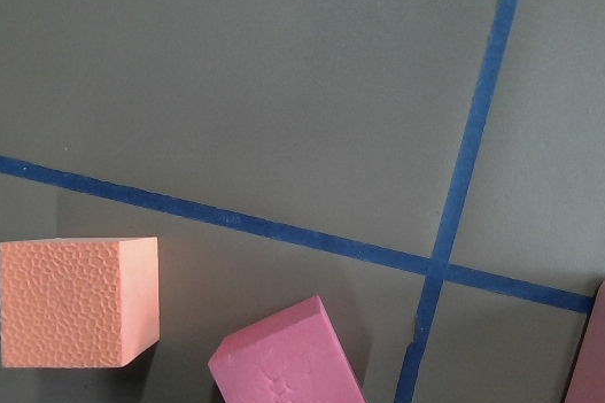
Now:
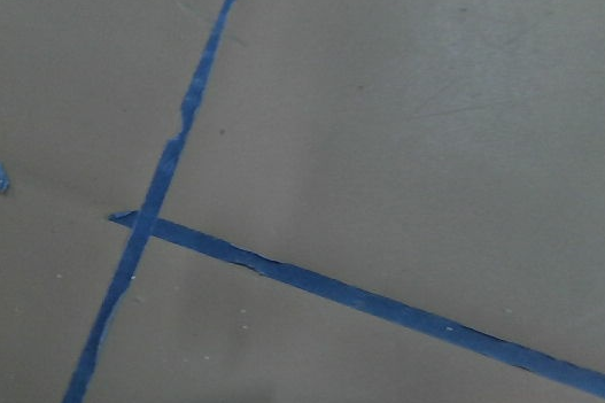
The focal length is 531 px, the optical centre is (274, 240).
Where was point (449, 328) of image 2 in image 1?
[25, 168]
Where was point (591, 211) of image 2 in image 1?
[123, 62]
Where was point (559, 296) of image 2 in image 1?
[102, 133]
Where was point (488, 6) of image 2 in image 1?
out of view
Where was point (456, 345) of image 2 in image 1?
[30, 180]
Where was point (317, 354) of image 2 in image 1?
out of view
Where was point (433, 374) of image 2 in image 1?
[16, 204]
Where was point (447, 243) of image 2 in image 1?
[18, 101]
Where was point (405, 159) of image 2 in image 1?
out of view
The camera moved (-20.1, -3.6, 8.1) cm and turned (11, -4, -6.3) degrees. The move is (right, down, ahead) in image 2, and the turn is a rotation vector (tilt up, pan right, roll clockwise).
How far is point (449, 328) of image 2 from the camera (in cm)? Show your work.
Same point in image 1: (25, 168)
Lens distortion: small
Without the rotation = (25, 168) rotated by (-11, 4, 6.3) degrees = (75, 247)
Shift in x = 75 - 449 = -374 px
Pixels from centre = 75 - 274 = -199 px
Depth = (focal length * move right - pixels from centre * move ahead) / shift = (531 * (-20.1) - (-199) * 8.1) / (-374) = (-10673.1 - (-1611.9)) / (-374) = -9061.2 / (-374) = 24.2 cm
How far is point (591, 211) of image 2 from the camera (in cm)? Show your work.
Same point in image 1: (123, 62)
Lens distortion: small
Without the rotation = (123, 62) rotated by (-11, 4, 6.3) degrees = (182, 159)
Shift in x = 182 - 591 = -409 px
Pixels from centre = 182 - 274 = -92 px
Depth = (focal length * move right - pixels from centre * move ahead) / shift = (531 * (-20.1) - (-92) * 8.1) / (-409) = (-10673.1 - (-745.2)) / (-409) = -9927.9 / (-409) = 24.3 cm
